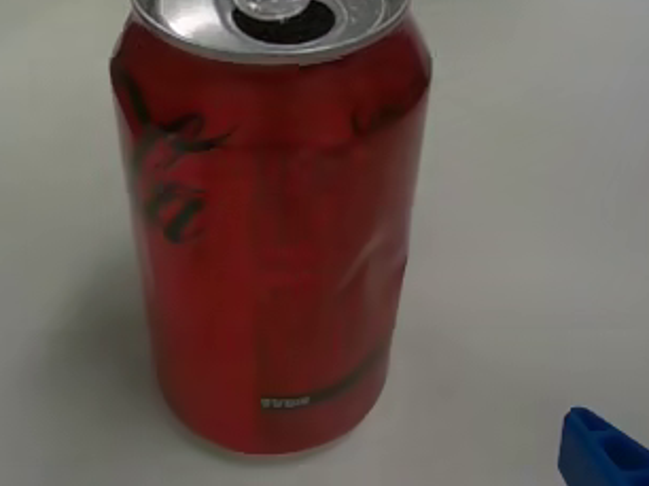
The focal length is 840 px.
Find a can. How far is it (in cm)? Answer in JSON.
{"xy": [272, 192], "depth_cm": 16.0}
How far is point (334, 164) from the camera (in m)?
0.158
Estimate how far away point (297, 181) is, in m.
0.158
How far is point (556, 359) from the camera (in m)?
0.252
